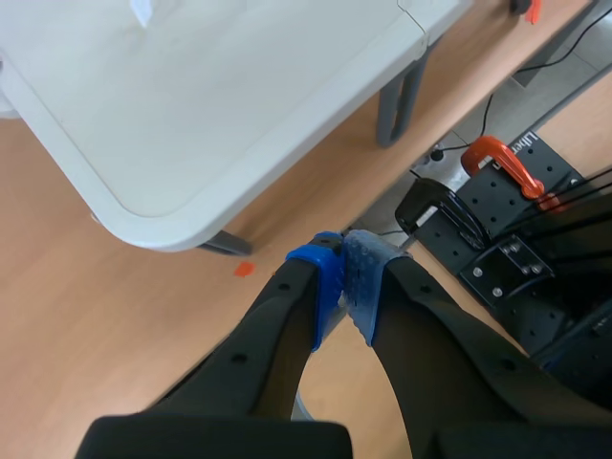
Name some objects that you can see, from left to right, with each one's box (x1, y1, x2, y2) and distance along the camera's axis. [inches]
orange tape piece: [234, 262, 255, 278], 19.4 in
orange clamp: [461, 136, 544, 200], 17.0 in

